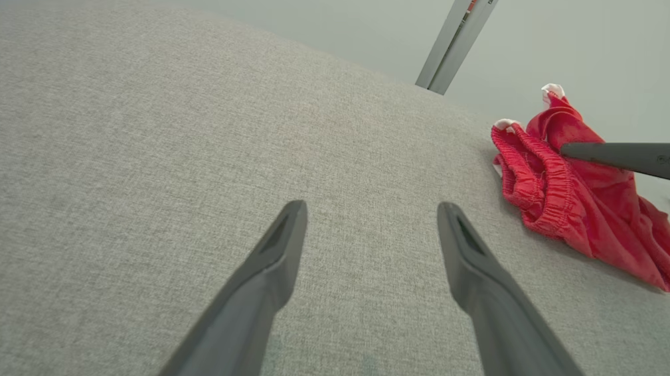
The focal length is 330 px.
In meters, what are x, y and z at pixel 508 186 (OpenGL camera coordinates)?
(0.145, 0.002, -0.256)

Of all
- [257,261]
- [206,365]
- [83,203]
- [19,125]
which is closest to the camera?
[206,365]

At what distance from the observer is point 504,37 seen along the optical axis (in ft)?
2.12

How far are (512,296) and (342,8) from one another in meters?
0.70

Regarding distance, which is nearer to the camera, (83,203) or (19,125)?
(83,203)

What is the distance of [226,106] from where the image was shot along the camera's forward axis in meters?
0.25

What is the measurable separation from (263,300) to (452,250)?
0.05 m

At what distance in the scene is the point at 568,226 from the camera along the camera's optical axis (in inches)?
8.86

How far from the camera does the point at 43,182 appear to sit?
17.1cm

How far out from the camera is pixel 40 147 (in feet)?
0.61

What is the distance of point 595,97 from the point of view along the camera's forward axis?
0.70 meters

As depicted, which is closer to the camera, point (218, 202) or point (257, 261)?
point (257, 261)

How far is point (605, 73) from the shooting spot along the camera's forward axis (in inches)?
26.03

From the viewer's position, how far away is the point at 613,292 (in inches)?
8.96

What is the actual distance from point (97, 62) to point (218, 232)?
7.30 inches

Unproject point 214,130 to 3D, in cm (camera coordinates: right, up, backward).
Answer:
(-8.3, 4.0, -23.0)

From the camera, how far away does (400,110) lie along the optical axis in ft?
1.09

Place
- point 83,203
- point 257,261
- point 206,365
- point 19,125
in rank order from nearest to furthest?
point 206,365 → point 257,261 → point 83,203 → point 19,125

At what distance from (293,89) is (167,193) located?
0.516ft

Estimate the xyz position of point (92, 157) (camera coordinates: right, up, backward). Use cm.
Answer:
(-13.5, 1.7, -18.8)

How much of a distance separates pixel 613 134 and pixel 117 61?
1.00 meters

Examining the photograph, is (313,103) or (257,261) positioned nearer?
(257,261)

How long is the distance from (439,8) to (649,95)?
1.803 ft
